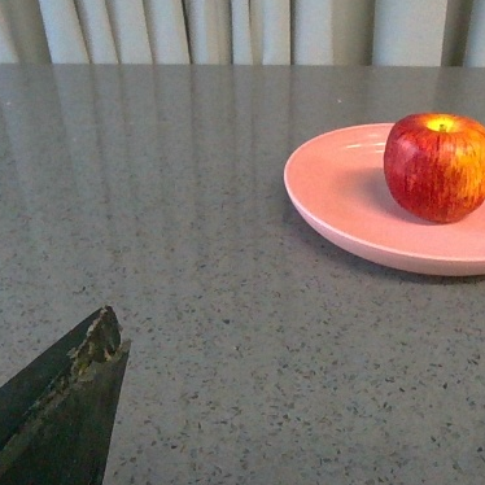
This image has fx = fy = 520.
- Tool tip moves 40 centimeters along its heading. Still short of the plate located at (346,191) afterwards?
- Nope.
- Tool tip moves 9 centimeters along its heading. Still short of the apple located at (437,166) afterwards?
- Yep.
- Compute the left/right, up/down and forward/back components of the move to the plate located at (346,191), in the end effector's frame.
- It's 0.040 meters right, 0.113 meters down and 0.258 meters forward.
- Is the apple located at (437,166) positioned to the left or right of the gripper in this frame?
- Right.
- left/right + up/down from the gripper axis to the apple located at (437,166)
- To line the gripper up with the apple located at (437,166) in its own frame, it should move 0.086 meters right and 0.067 meters down.
